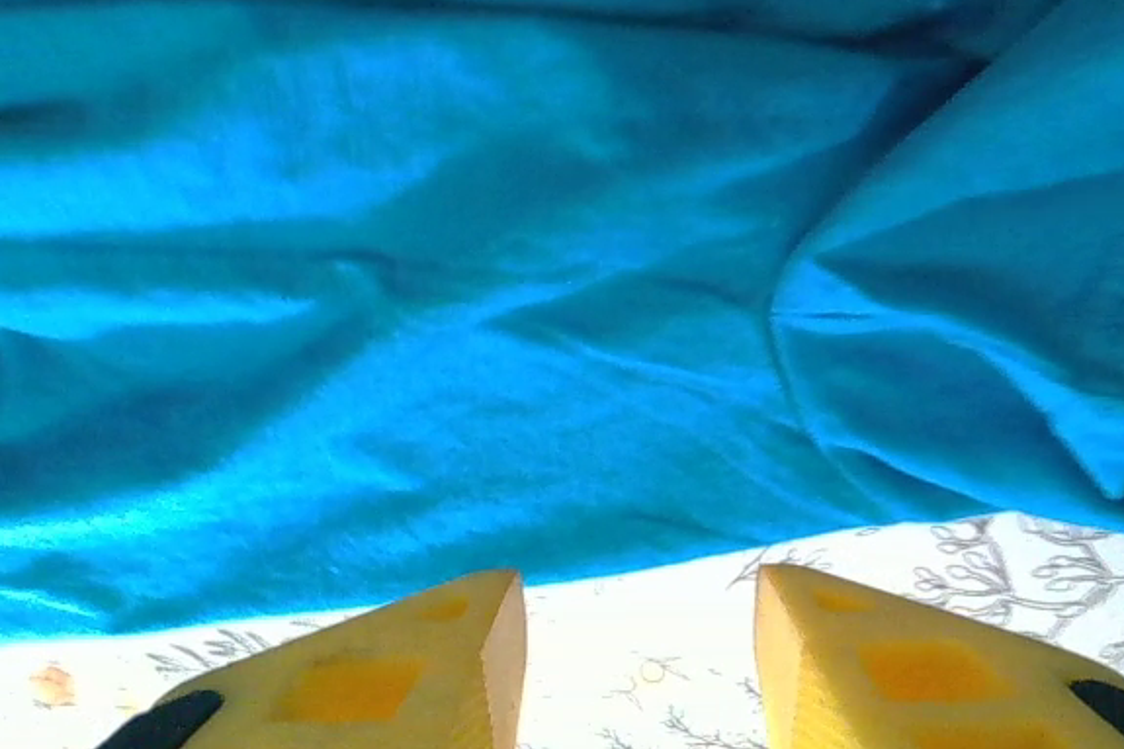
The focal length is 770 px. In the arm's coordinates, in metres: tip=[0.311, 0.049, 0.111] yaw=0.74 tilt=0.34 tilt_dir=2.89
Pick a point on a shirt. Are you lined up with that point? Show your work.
Shirt: pixel (489, 278)
Spot straight below the gripper: (707, 404)
Offset right in the image ≈ -0.050 m
Offset up in the image ≈ 0.031 m
Image right, in the arm's axes = (cos(yaw), sin(yaw)) = (cos(0.74), sin(0.74)) = (0.738, 0.674)
Image up, in the arm's axes = (-sin(yaw), cos(yaw)) = (-0.674, 0.738)
Move = offset right × image right + offset up × image up = -0.050 × (0.738, 0.674) + 0.031 × (-0.674, 0.738) = (-0.058, -0.011) m
Target = tip + move = (0.311, 0.049) + (-0.058, -0.011) = (0.253, 0.038) m
Length of the move = √((-0.058)² + (-0.011)²) = 0.059 m
Lined up (within 0.02 m)? 0.059 ≥ 0.02, so no
